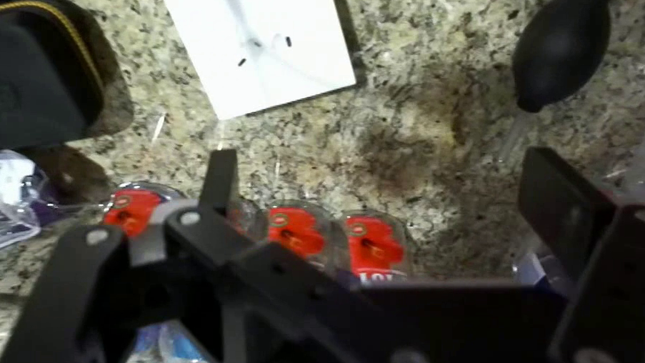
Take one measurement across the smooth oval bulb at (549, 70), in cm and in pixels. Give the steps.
Physical size ≈ 5.0 cm
Opposite edges: (515, 48), (579, 89)
Size in pixels = sqrt((579 - 515)^2 + (89 - 48)^2) = 76 px
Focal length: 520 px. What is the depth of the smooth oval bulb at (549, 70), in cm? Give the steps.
Distance = focal length * physical size / size in pixels = 520 * 5.0 / 76 = 34.2 cm
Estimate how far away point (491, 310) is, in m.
0.090
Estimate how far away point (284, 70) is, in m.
0.348
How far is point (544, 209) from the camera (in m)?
0.147
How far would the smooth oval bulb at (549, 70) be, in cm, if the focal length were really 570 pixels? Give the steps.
Distance = focal length * physical size / size in pixels = 570 * 5.0 / 76 = 37.5 cm
